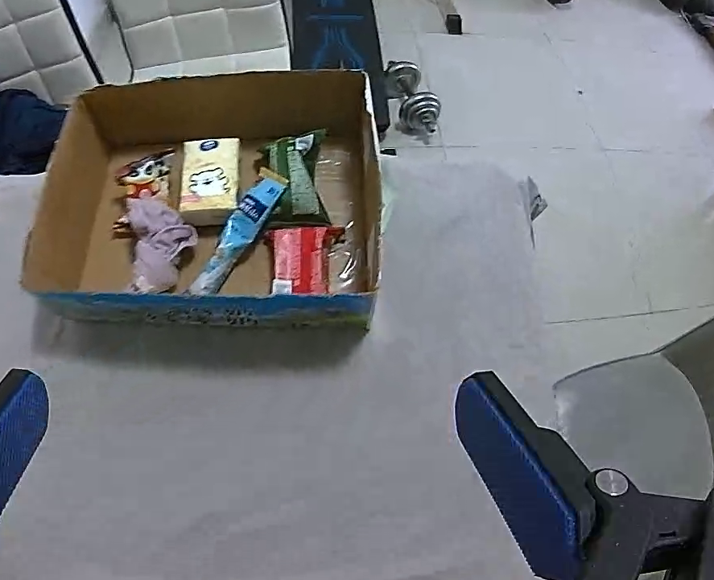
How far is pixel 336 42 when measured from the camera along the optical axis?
1446 millimetres

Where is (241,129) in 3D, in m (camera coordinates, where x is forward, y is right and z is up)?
(0.556, -0.134, 0.191)

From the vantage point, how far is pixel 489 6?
1801 mm

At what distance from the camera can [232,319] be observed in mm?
462

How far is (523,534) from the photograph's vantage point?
0.088m

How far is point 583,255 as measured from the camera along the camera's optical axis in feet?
4.447

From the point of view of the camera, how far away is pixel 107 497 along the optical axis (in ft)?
1.358

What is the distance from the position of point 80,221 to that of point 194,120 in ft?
0.591

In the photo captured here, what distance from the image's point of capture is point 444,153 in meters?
1.477

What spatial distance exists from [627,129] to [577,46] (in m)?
0.445

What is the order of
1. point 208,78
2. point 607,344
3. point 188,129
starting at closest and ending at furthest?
point 208,78
point 188,129
point 607,344

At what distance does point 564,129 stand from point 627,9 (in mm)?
1049

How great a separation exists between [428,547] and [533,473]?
39.2cm

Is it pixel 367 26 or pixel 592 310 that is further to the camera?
pixel 367 26

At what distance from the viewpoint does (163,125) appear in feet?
1.759

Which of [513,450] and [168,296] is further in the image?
[168,296]

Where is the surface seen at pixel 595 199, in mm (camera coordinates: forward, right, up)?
(1434, 770, 258)

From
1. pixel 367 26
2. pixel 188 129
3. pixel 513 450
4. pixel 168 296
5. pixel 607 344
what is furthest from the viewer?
pixel 367 26

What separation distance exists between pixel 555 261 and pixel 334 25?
1.014 meters

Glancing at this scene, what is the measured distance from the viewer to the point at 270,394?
46.8 centimetres

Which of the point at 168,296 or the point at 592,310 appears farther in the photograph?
the point at 592,310

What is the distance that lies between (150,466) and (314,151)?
1.234 ft

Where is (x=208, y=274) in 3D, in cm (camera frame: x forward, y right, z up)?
(48.1, -14.7, 1.4)
